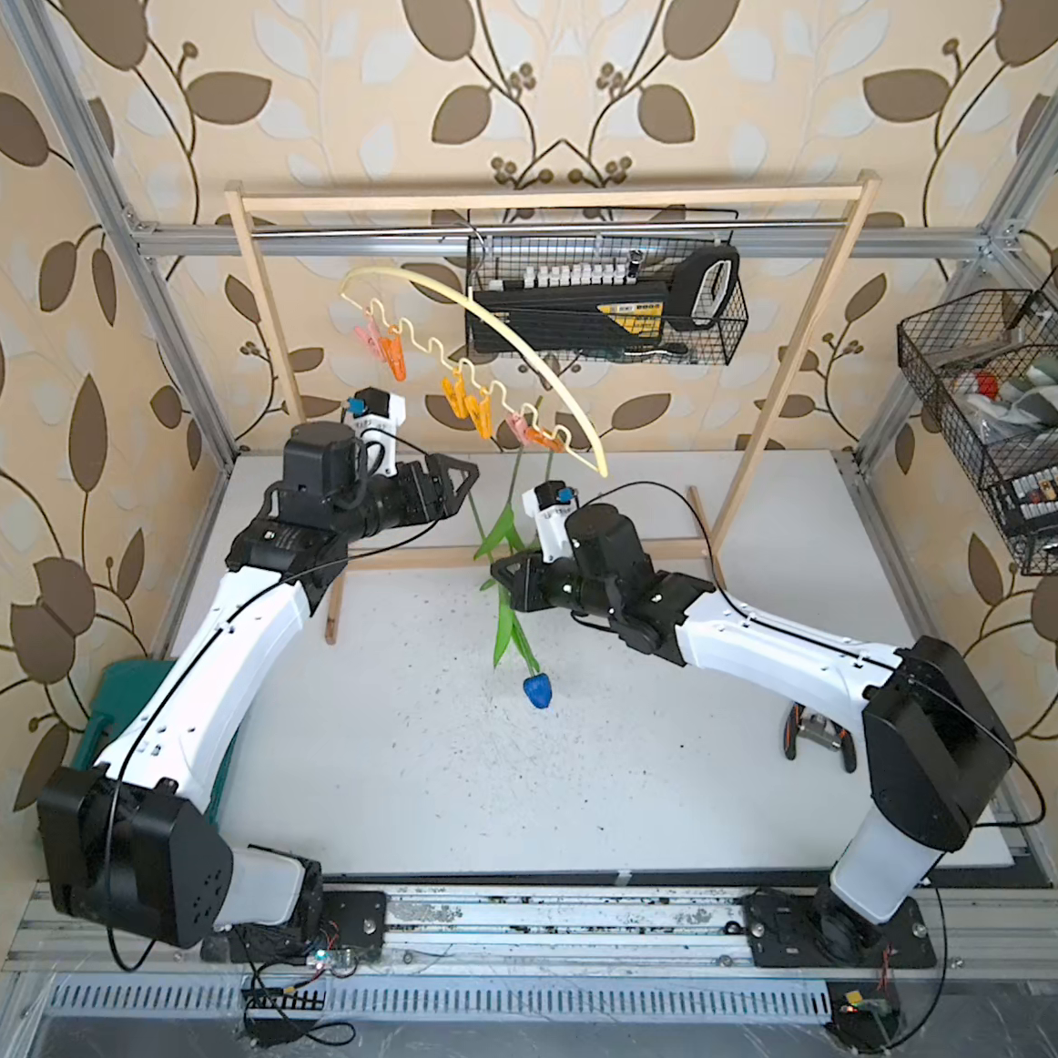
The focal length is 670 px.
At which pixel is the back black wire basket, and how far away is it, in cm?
(600, 286), 85.3 cm
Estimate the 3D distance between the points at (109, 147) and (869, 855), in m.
1.17
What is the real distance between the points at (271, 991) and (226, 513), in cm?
72.2
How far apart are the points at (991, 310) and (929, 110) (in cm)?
29.1
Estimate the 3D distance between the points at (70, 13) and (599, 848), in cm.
114.7
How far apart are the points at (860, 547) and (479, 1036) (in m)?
0.88
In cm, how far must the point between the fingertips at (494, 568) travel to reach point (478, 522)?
6.4
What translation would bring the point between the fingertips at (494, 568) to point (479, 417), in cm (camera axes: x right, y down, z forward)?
-1.9, -18.8, -1.6
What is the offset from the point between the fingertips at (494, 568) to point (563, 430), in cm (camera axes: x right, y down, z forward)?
7.8, -16.2, -8.9
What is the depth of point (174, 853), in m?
0.40
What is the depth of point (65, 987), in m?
0.72
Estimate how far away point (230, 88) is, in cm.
81.2
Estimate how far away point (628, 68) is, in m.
0.79
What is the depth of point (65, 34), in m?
0.77
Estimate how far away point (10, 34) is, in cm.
73.9
